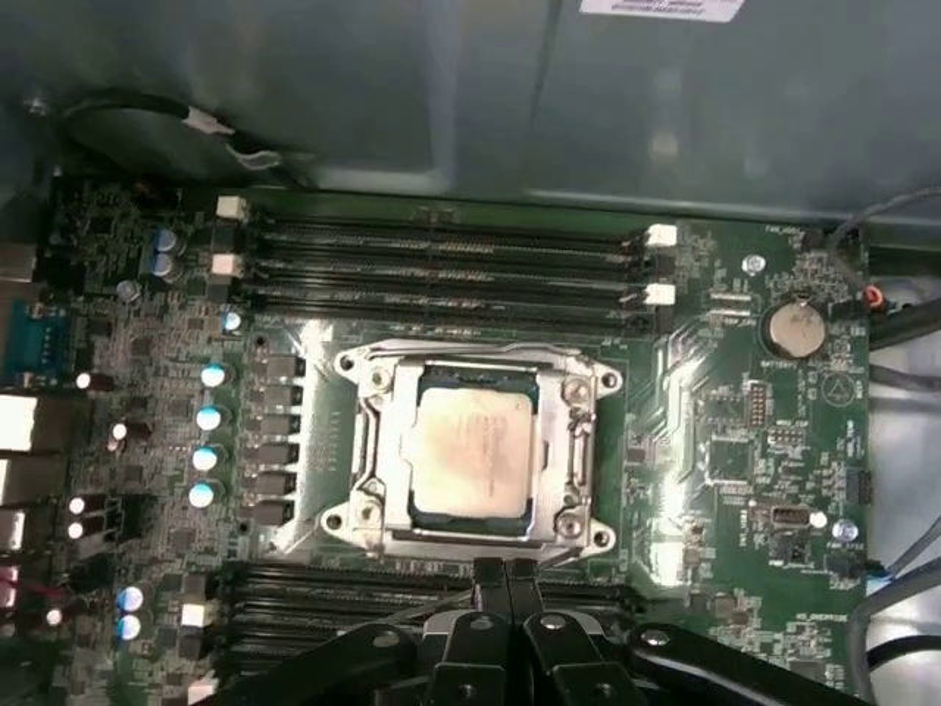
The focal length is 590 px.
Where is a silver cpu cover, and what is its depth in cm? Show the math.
Position in the image: (572, 443)
Edges: (354, 445), (593, 457)
Span in pixels = √((593 - 354)² + (457 - 445)²) = 239 px
Actual span ≈ 8.3 cm
Distance from the camera = focal length · actual span / span in pixels = 590 · 8.3 / 239 = 20.5 cm
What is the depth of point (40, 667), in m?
0.199
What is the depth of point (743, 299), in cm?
21.3
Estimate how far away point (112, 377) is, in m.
0.206
